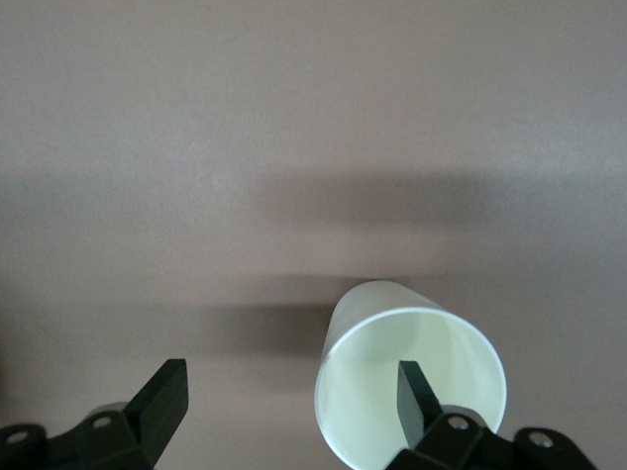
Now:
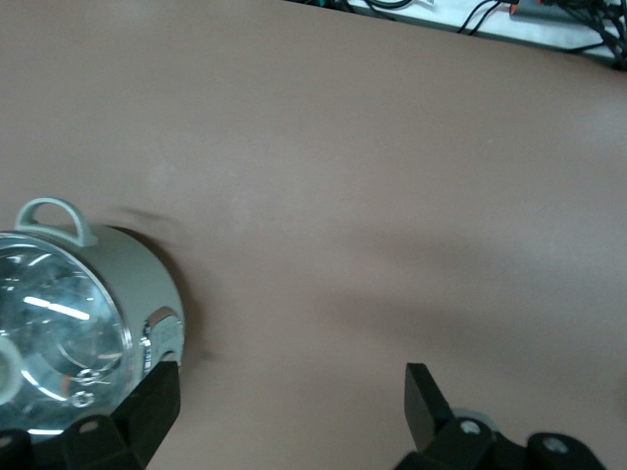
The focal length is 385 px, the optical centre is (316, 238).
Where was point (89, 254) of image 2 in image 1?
out of view
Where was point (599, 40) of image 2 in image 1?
out of view
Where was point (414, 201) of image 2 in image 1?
[372, 17]
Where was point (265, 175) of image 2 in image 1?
[33, 24]
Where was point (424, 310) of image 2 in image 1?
[435, 247]
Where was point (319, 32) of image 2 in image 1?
out of view
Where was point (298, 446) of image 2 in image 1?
out of view
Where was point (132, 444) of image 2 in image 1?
on the gripper
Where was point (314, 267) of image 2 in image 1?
[192, 207]
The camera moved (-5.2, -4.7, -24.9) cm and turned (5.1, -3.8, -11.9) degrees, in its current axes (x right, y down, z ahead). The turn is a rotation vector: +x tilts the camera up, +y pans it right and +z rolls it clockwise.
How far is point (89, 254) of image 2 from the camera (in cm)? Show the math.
Same point in image 1: out of view, so can't triangulate
Depth ≈ 36.8 cm
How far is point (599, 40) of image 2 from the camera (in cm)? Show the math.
Same point in image 1: out of view, so can't triangulate
Depth ≈ 44.4 cm
